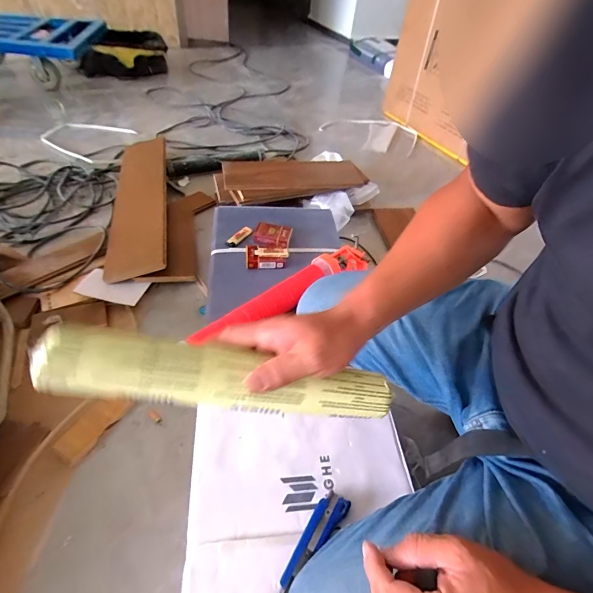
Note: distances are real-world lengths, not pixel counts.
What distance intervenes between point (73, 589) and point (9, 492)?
0.625ft

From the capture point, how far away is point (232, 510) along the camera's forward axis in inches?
18.59

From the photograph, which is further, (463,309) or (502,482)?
(463,309)

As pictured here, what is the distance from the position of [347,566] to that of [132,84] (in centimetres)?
250.2

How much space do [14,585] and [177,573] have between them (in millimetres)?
226

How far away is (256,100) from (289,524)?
213.5cm

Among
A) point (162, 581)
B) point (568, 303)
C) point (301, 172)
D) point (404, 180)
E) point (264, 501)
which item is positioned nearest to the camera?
point (568, 303)

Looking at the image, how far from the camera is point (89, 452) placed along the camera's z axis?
0.648 m

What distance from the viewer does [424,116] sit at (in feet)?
5.893

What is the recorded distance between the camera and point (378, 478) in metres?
0.512

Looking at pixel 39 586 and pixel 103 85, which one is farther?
pixel 103 85

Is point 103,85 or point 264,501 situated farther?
point 103,85

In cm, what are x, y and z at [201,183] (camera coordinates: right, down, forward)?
(-37.0, -44.0, 137.3)

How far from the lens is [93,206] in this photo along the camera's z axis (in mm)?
1166

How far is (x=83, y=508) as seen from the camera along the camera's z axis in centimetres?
58.0

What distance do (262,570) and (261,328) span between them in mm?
325

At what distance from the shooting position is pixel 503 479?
1.216 ft

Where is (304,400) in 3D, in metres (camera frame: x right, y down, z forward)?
(0.008, 0.097, 0.325)

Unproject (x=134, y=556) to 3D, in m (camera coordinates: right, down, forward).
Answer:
(-0.258, 0.414, 0.553)

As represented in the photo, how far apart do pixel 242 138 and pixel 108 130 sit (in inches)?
24.08

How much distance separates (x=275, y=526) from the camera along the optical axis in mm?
461

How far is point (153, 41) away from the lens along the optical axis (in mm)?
2270

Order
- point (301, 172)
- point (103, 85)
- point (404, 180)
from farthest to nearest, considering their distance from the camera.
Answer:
point (103, 85) > point (404, 180) > point (301, 172)
